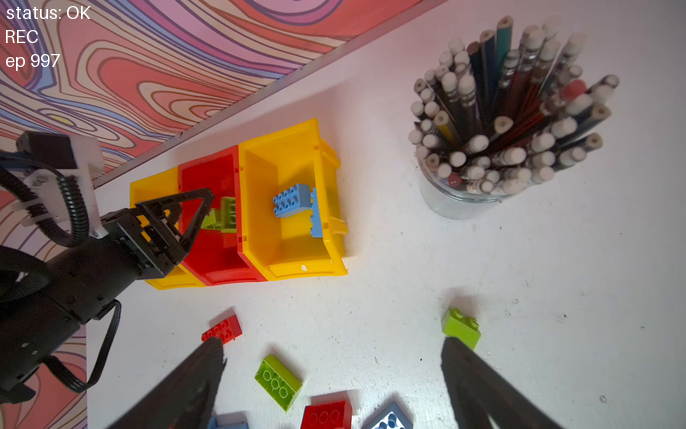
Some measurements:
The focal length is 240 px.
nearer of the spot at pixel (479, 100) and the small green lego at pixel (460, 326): the spot at pixel (479, 100)
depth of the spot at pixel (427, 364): 0.29 metres
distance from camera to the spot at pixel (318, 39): 0.38 metres
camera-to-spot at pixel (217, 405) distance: 0.40 metres
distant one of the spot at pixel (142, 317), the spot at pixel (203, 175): the spot at pixel (142, 317)
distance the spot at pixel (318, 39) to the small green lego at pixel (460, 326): 0.42 metres
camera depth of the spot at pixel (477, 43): 0.14 metres
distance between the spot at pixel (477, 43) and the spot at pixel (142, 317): 0.66 metres
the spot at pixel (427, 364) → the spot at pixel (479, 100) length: 0.27 metres
